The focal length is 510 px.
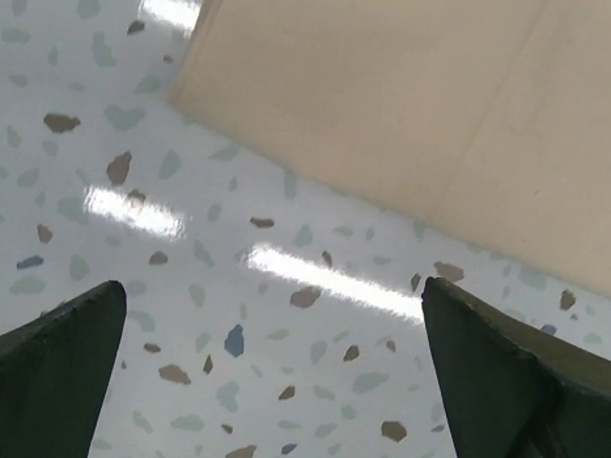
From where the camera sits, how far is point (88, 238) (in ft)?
0.974

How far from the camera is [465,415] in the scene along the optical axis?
0.386ft

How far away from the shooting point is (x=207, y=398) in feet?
1.080

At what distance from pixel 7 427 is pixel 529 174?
0.963 feet

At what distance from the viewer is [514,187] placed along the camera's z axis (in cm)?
30.7

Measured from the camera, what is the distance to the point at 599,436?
66mm

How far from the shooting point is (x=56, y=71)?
0.271 metres

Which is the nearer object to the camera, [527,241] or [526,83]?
[526,83]

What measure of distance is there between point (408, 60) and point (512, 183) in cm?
9.7

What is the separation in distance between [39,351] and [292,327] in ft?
0.754

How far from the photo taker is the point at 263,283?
0.312 meters

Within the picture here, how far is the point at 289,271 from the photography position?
1.022 ft

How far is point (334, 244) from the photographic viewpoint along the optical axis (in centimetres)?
30.9

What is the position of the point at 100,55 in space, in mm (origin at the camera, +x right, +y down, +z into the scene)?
(-112, -94, 271)

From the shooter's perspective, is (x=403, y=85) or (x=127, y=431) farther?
(x=127, y=431)

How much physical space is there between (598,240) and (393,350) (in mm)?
146

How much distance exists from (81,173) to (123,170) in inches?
0.93

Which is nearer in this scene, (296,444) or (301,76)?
(301,76)

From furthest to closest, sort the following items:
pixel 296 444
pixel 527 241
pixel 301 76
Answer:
pixel 296 444 > pixel 527 241 > pixel 301 76

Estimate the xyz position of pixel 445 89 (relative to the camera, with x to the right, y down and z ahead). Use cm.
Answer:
(8.1, -8.0, 28.9)

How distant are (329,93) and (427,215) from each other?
94 millimetres

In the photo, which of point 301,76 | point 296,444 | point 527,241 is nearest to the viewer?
point 301,76

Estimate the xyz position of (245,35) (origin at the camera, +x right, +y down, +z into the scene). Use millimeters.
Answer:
(-33, -106, 274)
